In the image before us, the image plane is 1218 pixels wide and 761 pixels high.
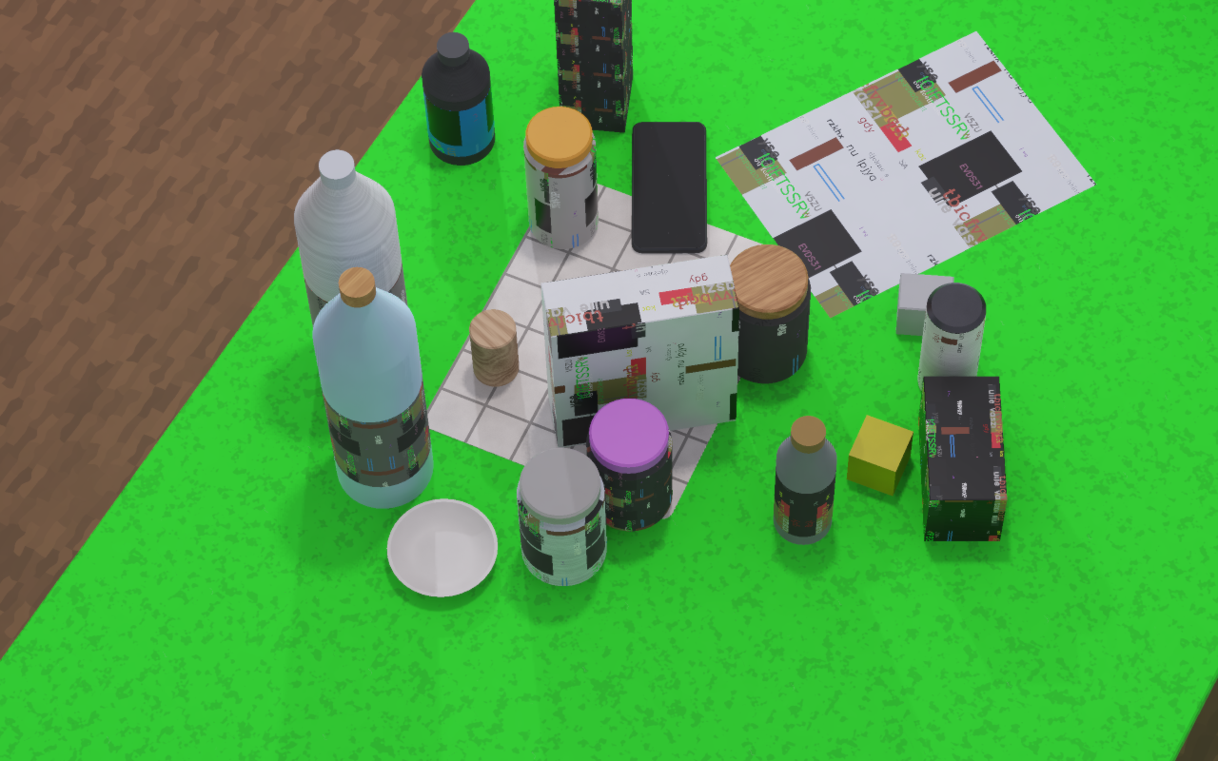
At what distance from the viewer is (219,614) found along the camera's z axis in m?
2.942

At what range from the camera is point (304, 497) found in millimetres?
3001

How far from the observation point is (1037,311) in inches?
121.57

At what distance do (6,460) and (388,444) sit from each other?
984 millimetres

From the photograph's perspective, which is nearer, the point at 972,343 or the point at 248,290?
the point at 972,343

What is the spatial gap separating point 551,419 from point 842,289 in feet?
0.997

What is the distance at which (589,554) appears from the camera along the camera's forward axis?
9.545 feet

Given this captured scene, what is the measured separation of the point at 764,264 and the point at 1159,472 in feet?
1.327

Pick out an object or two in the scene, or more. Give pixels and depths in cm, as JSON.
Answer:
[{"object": "bottle", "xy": [373, 393], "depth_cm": 281.9}, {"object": "bowl", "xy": [442, 547], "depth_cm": 296.8}]

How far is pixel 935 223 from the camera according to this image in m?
3.140

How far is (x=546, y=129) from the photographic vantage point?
118.90 inches

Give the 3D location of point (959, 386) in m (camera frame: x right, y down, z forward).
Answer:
(0.312, 0.006, 2.958)

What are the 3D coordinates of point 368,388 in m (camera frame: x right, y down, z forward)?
(-0.203, 0.007, 2.812)

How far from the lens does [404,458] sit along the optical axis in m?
2.931

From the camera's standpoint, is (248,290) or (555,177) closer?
(555,177)

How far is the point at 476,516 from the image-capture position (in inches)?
116.97

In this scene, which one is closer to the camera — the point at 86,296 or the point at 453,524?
the point at 453,524

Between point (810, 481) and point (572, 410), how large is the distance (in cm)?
23.6
